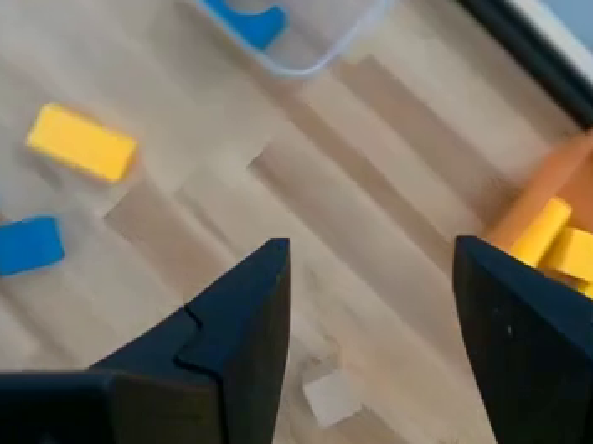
If the camera pans steadily, which direction, right or left, makes the yellow block at pixel (69, 138) drop out of view soonest?
Right.

If the yellow block at pixel (69, 138) were pushed directly away from the centre of the photo, which way would it move in the image, right or left?
Left.

